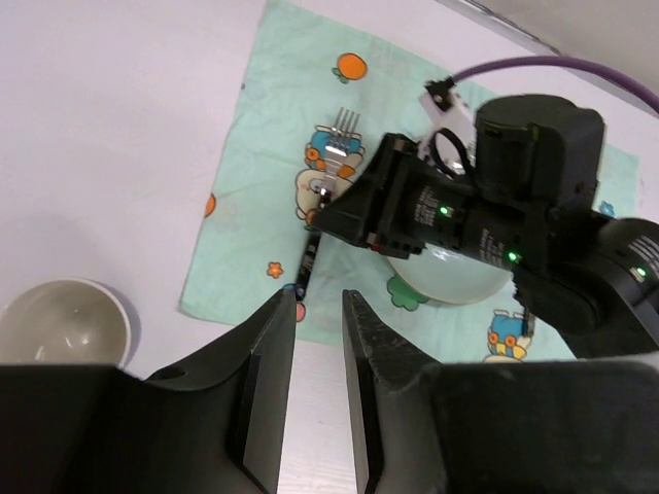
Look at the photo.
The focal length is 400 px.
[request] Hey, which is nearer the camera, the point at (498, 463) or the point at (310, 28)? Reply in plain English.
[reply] The nearer one is the point at (498, 463).
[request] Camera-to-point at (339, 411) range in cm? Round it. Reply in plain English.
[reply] Maybe 41 centimeters.
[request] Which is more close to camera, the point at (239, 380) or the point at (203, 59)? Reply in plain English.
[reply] The point at (239, 380) is nearer the lens.
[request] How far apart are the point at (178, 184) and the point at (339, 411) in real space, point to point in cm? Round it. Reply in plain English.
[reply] Straight line: 28 centimeters.
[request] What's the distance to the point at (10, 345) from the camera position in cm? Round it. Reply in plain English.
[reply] I'd estimate 26 centimeters.
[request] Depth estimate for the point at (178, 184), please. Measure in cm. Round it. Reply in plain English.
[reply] Maybe 39 centimeters.
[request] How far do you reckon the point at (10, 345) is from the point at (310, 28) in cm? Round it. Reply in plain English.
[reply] ~41 centimeters
